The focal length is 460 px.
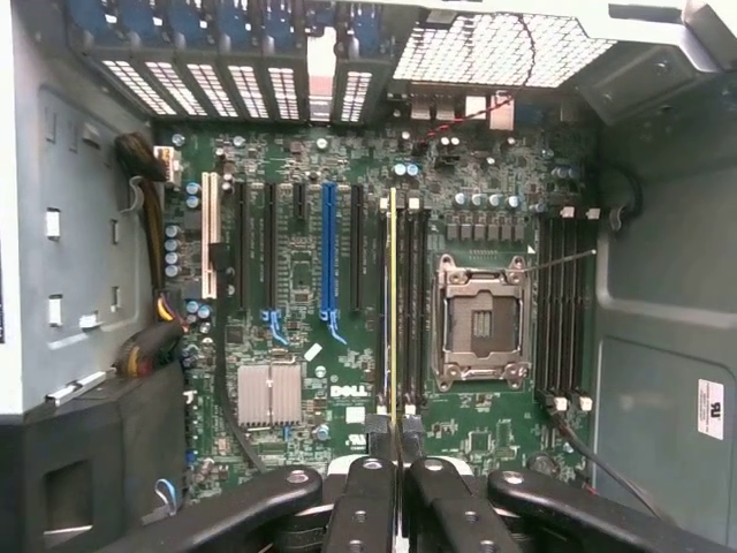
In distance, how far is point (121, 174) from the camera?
26.7 cm

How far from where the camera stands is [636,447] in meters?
0.31

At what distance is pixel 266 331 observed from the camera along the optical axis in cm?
32.7

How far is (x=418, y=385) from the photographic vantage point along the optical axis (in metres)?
0.34

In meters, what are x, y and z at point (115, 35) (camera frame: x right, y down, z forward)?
(-0.115, -0.113, 0.204)

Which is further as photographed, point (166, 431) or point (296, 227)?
point (296, 227)

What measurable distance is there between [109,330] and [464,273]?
0.23 meters

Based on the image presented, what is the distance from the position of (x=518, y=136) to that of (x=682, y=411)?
0.704ft

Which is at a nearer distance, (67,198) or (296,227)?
(67,198)

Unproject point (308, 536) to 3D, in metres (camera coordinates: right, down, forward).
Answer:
(-0.012, 0.054, 0.095)

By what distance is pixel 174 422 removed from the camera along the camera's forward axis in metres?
0.28

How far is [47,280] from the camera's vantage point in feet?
0.64

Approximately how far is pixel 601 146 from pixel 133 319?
356 mm

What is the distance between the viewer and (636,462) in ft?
1.01

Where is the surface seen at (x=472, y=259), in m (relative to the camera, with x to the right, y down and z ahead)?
(0.079, -0.017, 0.341)

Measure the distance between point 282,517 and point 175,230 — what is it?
0.26 meters

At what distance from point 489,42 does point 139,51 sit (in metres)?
0.18

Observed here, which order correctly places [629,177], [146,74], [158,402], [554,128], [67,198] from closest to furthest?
[67,198] < [146,74] < [158,402] < [629,177] < [554,128]

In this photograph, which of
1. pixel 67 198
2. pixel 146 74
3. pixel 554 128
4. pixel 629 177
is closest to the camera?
pixel 67 198

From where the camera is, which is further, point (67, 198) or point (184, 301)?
point (184, 301)

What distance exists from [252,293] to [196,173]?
93mm

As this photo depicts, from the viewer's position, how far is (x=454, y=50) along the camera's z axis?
0.25 meters

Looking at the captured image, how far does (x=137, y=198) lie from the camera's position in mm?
268
